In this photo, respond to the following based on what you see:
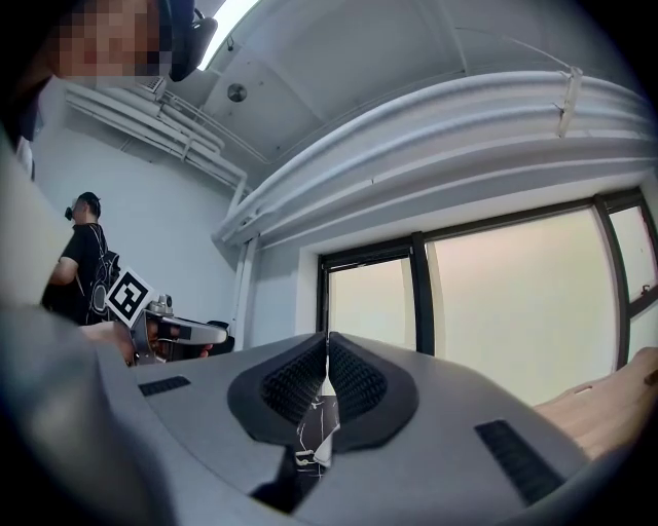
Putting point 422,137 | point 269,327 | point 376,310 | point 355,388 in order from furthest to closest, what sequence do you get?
point 269,327 > point 376,310 > point 422,137 > point 355,388

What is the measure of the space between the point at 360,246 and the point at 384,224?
15.98 inches

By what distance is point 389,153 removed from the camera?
2.190 feet

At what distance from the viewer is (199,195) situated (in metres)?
1.551

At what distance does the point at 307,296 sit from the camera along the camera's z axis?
134.7cm

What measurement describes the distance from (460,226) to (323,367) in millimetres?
1241

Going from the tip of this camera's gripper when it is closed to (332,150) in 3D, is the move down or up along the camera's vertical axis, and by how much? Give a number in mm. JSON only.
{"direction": "up", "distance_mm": 588}

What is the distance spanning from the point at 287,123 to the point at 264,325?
2.332m

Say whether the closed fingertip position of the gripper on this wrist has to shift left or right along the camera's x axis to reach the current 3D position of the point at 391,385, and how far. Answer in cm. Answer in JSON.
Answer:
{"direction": "right", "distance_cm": 3.0}

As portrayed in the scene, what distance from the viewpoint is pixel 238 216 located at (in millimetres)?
1207

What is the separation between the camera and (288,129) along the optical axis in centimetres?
159.0

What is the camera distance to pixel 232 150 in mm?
1677

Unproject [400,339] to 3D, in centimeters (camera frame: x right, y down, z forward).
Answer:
(51.4, 58.2, 101.6)

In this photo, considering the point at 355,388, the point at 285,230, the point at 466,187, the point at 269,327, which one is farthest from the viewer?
the point at 285,230

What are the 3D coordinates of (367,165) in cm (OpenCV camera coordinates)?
(19.8, -50.5, 74.7)

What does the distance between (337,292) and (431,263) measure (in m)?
0.833

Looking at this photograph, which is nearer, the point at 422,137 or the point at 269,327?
the point at 422,137

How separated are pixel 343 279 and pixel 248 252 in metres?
1.080

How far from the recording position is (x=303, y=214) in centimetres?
128.3

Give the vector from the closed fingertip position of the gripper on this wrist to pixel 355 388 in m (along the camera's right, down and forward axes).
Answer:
(0.020, 0.014, -0.039)

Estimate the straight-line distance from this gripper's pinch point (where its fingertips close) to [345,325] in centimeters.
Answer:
131.7

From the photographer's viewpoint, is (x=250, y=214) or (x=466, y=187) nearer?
(x=466, y=187)

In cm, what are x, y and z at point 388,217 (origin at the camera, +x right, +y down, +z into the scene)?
(36.8, -27.5, 94.1)

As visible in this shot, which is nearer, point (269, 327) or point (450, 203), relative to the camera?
point (450, 203)

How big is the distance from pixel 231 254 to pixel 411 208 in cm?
205.4

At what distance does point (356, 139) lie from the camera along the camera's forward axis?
23.89 inches

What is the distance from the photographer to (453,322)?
830 millimetres
